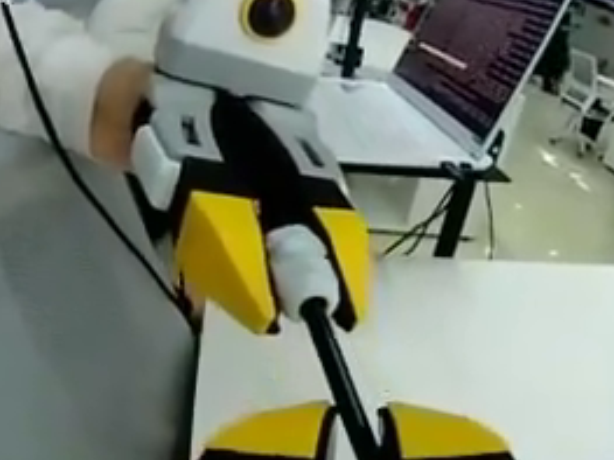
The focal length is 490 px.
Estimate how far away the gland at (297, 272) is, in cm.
14.9
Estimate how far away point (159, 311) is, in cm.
38.0
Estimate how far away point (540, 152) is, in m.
3.981
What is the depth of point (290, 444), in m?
0.084
